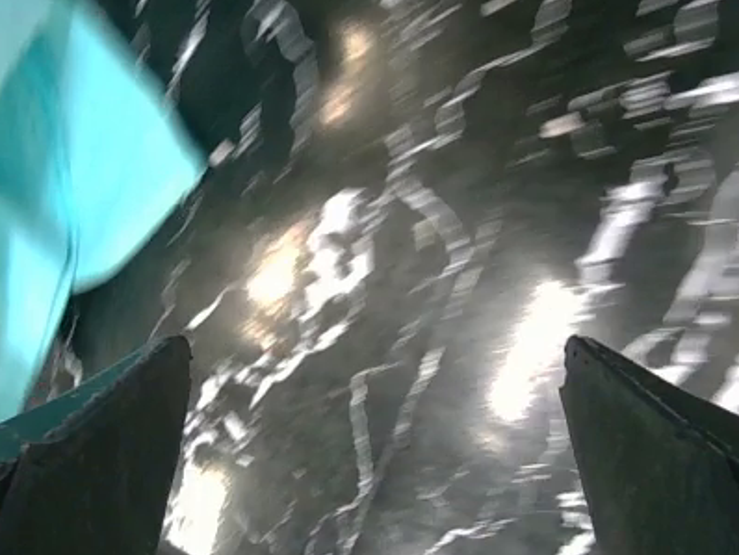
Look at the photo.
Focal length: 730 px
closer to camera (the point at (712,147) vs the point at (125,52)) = the point at (712,147)
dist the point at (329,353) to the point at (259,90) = 11.3 cm
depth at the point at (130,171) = 30.6 cm
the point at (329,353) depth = 31.3 cm
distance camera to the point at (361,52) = 27.3 cm
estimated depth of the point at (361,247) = 29.5 cm
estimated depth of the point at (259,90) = 28.9 cm
